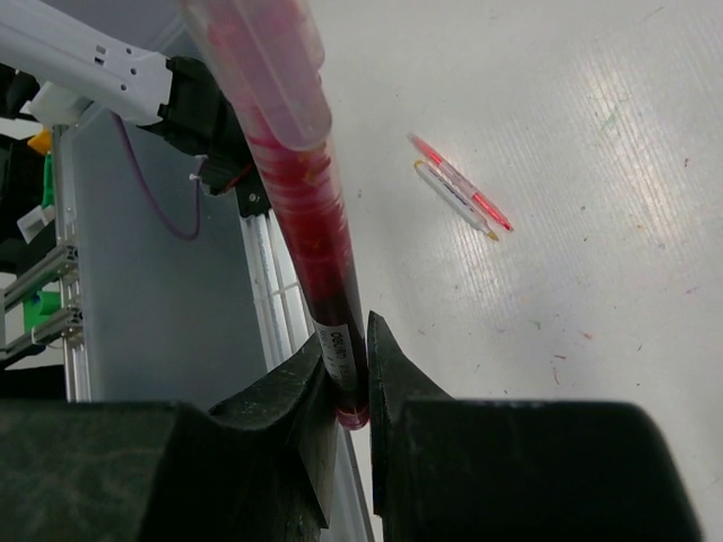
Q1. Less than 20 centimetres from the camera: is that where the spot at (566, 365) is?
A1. No.

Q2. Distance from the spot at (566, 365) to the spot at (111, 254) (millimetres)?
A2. approx 736 millimetres

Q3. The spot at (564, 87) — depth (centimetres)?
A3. Approximately 38.0 centimetres.

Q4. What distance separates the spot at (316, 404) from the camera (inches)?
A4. About 2.9 inches.

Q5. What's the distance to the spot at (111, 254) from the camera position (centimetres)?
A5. It's roughly 76.2 centimetres from the lens.

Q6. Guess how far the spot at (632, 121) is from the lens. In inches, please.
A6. 13.7 inches, roughly.

